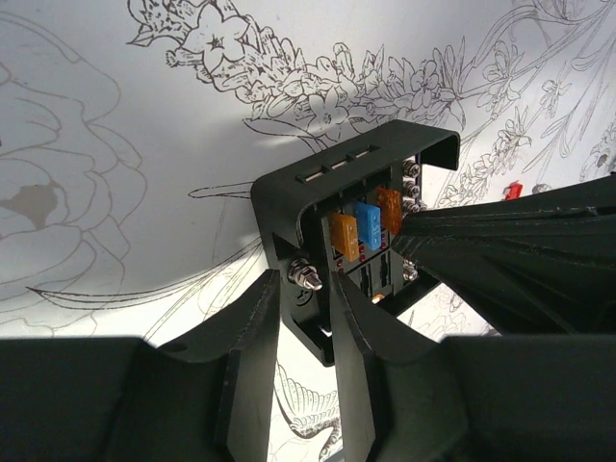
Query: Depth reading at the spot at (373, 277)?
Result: The depth is 17.7 cm.
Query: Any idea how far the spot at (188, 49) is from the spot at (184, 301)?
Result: I'd say 9.1 cm.
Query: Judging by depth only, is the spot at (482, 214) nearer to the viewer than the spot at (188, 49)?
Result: no
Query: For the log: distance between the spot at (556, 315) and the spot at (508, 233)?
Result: 3.4 cm
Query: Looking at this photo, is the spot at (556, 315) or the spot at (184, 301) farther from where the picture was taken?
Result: That would be the spot at (184, 301).
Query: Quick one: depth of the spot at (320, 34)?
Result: That's 14.0 cm.
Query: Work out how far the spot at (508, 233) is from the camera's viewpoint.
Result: Maybe 12.5 cm.
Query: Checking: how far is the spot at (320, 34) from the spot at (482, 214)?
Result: About 8.9 cm, straight-line.
